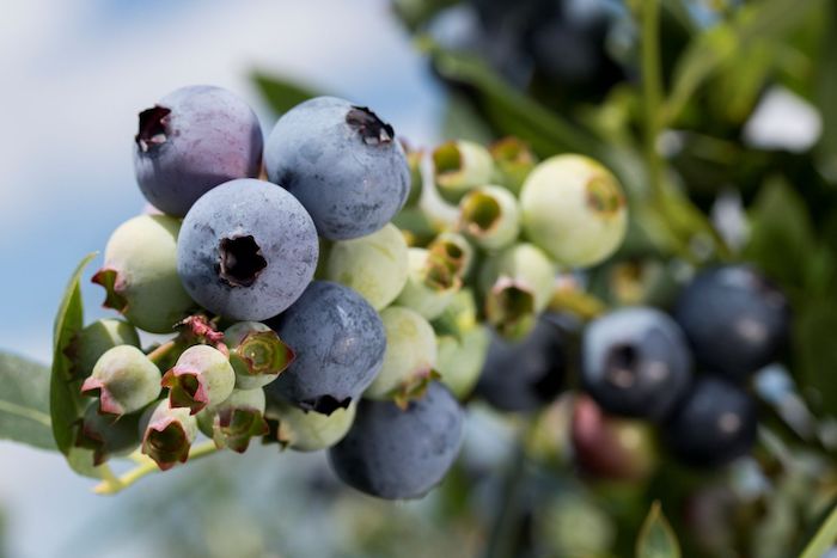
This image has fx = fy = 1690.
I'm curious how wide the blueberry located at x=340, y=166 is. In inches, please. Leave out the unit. 0.6
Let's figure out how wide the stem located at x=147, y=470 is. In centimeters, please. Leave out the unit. 0.2
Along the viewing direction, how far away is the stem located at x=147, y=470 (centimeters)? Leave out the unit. 19.7
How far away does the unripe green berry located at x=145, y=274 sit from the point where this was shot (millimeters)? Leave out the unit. 177
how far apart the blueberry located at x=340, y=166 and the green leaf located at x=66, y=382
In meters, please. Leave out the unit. 0.038
